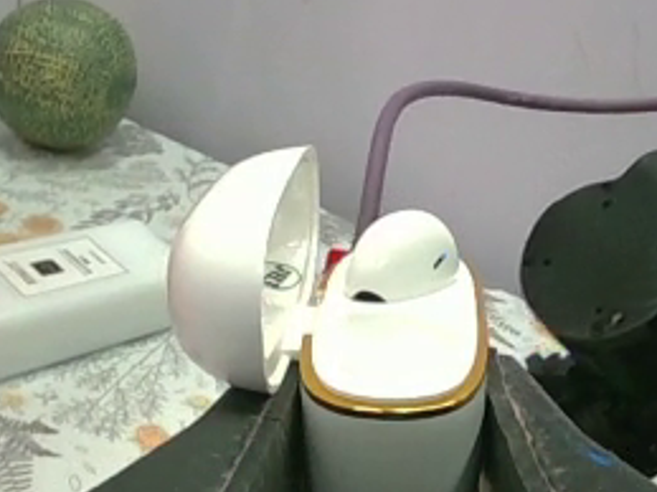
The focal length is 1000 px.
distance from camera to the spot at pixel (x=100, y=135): 0.82 metres
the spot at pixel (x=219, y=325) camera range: 0.11 metres
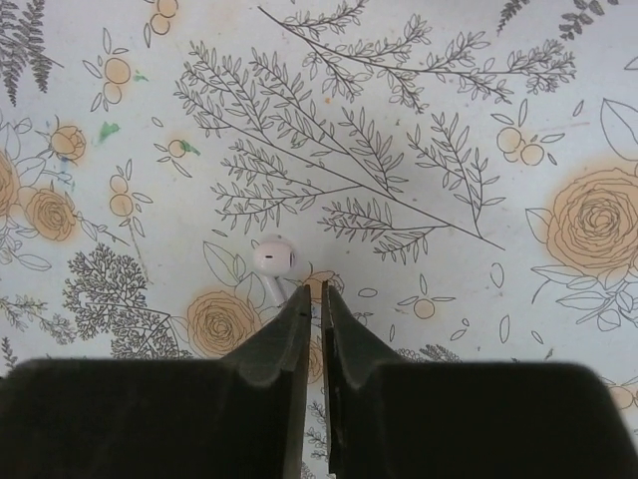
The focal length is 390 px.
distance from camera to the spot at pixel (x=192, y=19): 0.16 metres
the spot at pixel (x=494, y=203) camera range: 0.16 metres
